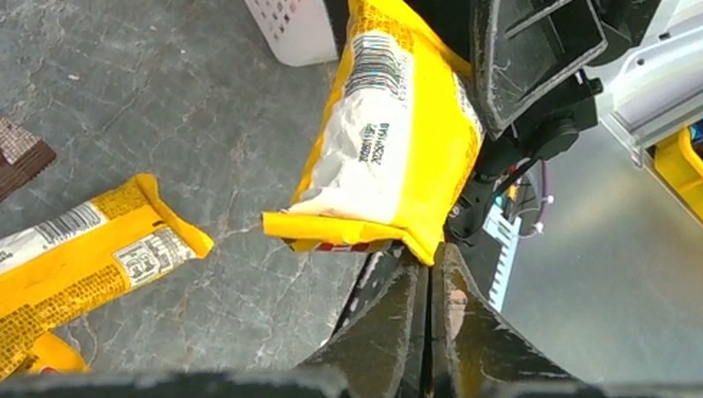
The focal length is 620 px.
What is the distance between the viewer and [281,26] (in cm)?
47.1

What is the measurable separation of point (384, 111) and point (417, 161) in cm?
1.6

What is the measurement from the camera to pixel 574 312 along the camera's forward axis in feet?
1.94

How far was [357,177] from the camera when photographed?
128mm

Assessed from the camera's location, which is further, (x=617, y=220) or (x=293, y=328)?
(x=617, y=220)

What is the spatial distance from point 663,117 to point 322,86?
50.8 cm

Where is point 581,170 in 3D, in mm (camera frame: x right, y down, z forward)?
(277, -34, 716)

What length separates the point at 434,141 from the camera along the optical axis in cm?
14.9

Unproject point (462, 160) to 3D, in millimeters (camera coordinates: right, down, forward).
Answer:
(28, -10, 155)

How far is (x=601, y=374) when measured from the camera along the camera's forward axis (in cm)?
57.5

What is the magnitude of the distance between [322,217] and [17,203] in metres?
0.28

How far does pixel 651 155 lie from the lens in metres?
0.84

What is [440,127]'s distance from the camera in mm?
157

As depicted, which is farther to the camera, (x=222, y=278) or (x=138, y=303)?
(x=222, y=278)

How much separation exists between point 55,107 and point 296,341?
0.20 m

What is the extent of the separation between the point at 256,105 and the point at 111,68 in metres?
0.10

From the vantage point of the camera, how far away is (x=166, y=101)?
429 millimetres

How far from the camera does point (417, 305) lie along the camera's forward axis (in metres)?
0.10

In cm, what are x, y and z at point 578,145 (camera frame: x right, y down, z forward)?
(28.2, -6.6, 73.8)

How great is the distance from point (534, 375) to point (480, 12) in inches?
6.00

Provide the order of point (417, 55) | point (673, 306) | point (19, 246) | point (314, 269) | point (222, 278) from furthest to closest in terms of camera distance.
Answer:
point (673, 306), point (314, 269), point (222, 278), point (19, 246), point (417, 55)

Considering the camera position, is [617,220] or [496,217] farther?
[617,220]

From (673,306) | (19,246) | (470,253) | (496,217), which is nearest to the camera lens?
(19,246)
